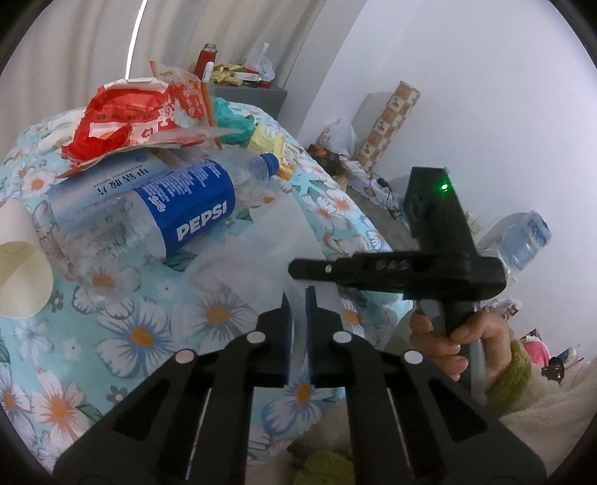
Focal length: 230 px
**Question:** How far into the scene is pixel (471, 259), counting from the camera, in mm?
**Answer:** 125 millimetres

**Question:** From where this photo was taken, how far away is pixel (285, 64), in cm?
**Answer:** 121.8 centimetres

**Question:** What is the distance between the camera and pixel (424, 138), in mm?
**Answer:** 1351 millimetres

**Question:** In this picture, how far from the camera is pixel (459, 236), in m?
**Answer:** 0.144 metres

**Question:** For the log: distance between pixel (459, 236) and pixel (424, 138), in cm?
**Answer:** 159.5 centimetres

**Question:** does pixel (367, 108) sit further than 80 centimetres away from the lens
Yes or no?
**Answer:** yes

